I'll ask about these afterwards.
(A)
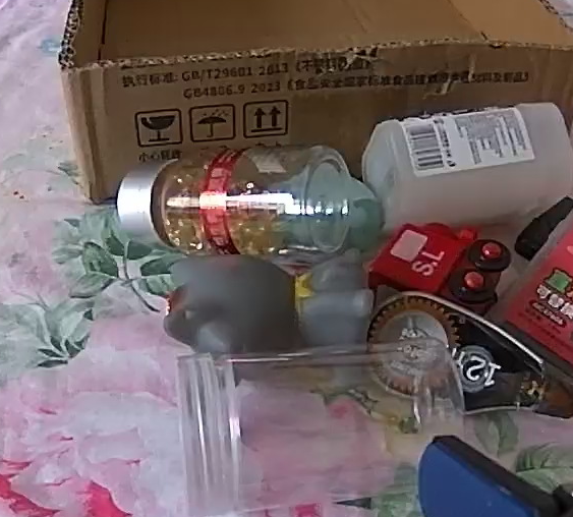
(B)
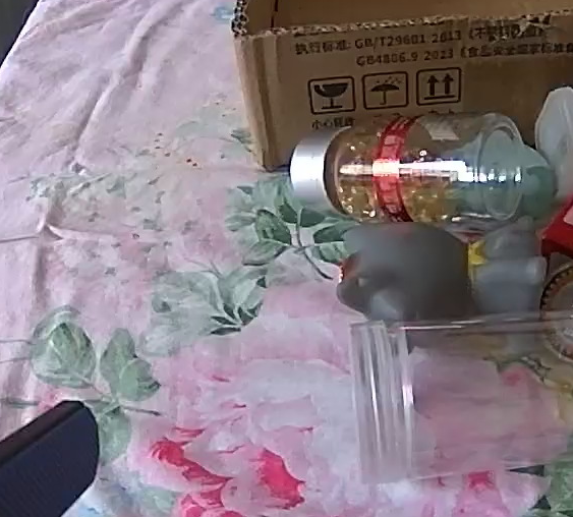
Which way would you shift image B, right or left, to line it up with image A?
Left.
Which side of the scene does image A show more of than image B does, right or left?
Right.
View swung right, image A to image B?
No.
